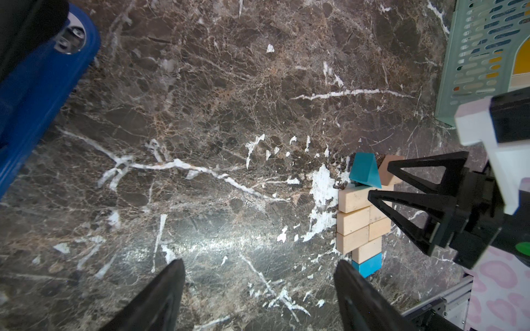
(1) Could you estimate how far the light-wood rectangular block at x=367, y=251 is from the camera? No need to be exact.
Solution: 31 cm.
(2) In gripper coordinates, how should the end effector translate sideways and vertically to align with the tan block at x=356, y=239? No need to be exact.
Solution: Right: 15 cm / down: 14 cm.
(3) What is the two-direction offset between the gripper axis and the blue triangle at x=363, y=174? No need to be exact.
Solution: Right: 15 cm / down: 5 cm.
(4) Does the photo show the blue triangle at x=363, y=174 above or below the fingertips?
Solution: Above.
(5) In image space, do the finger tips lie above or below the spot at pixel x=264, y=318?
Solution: Above.
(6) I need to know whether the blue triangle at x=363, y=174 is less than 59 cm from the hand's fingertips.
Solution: Yes.
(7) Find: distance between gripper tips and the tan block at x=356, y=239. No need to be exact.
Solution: 26 cm.
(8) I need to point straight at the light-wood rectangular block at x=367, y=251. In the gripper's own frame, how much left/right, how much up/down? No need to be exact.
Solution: Right: 18 cm / down: 17 cm.
